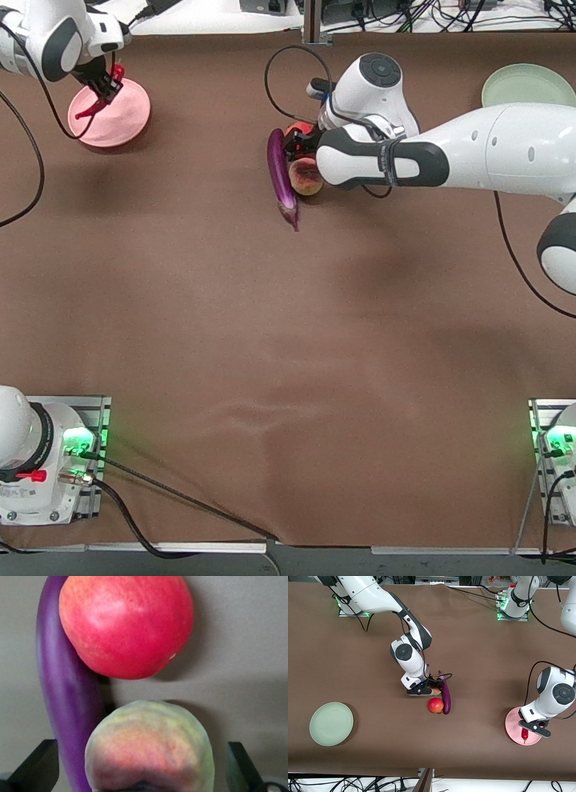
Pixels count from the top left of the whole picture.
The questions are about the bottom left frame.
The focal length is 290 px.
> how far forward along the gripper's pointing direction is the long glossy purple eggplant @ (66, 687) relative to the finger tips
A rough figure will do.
2cm
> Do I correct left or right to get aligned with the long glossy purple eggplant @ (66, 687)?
Left
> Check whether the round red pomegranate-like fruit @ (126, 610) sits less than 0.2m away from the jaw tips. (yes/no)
Yes
